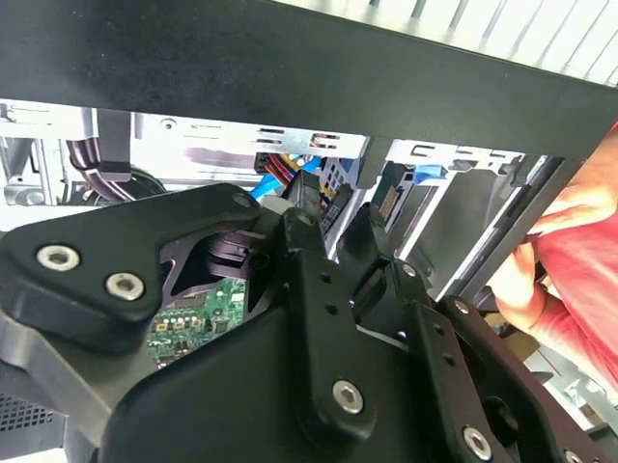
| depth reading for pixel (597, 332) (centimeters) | 65.8 |
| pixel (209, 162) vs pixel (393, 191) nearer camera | pixel (393, 191) |
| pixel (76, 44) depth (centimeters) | 9.4 |
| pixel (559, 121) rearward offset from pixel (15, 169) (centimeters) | 4.6 |
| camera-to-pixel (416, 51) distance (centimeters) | 12.6 |
